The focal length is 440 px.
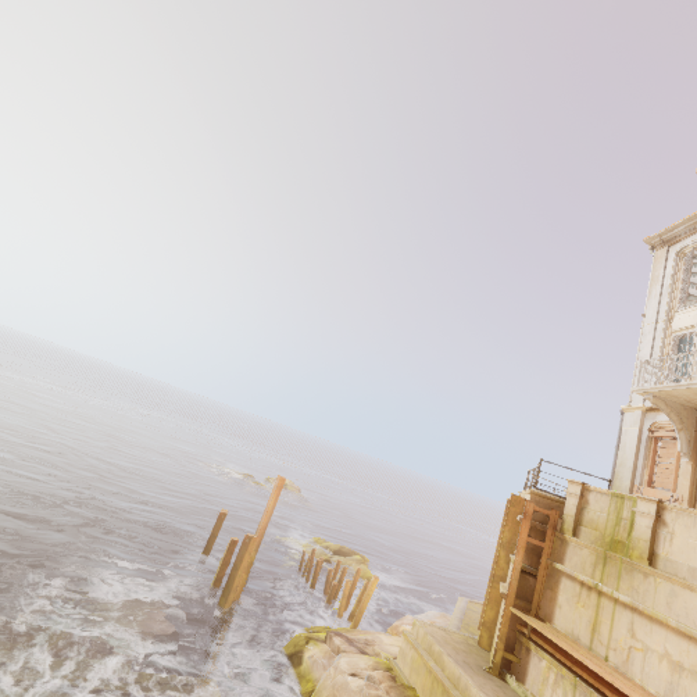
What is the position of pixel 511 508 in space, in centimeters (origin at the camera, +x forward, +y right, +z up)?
(1569, 563, -546)

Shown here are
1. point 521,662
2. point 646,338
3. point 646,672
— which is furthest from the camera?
point 646,338

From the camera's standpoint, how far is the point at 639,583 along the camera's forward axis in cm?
1072

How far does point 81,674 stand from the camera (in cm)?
1215

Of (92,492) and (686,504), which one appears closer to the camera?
(686,504)

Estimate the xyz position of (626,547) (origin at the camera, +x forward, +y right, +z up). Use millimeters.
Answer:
(11411, 6972, -4936)

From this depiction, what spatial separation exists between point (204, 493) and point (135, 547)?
18.7m

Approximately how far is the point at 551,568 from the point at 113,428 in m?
61.6

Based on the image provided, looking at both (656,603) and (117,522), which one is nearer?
(656,603)

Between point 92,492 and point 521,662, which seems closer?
point 521,662

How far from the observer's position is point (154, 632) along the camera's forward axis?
1544cm

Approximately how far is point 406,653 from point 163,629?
814 cm

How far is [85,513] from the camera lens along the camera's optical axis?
26.1 meters

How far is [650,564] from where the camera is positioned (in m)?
10.7

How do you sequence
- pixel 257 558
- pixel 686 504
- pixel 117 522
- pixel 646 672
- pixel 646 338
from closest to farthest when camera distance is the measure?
pixel 646 672 → pixel 686 504 → pixel 646 338 → pixel 117 522 → pixel 257 558

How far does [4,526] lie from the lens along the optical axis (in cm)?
2073

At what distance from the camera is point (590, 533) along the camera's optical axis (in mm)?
12520

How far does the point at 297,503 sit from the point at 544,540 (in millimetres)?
42653

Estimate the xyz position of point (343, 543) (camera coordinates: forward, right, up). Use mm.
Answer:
(42083, -416, -17642)

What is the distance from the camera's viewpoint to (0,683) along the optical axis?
1078 centimetres

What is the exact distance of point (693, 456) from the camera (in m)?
15.5

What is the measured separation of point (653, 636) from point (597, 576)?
178cm

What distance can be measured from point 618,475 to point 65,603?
21047 mm
